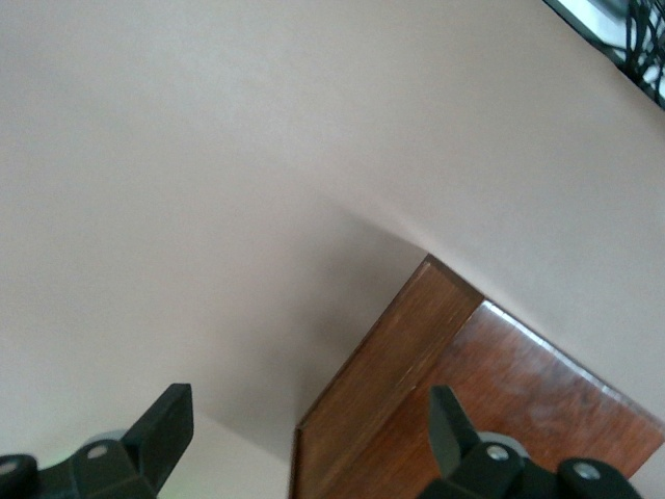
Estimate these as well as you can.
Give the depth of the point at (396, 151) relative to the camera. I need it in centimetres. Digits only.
56.0
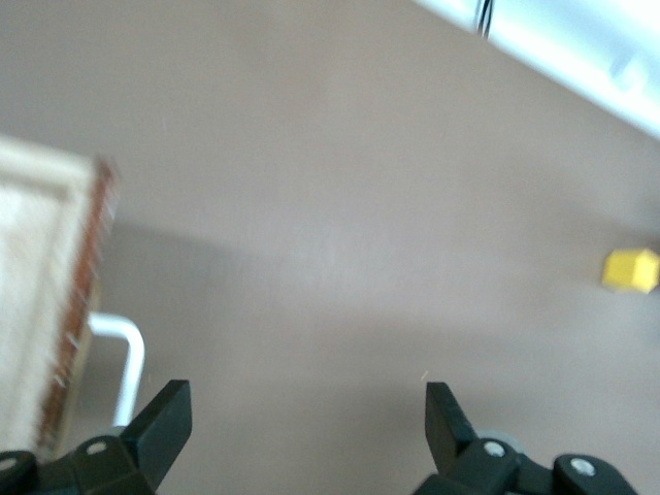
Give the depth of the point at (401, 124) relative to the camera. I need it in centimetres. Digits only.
48.3
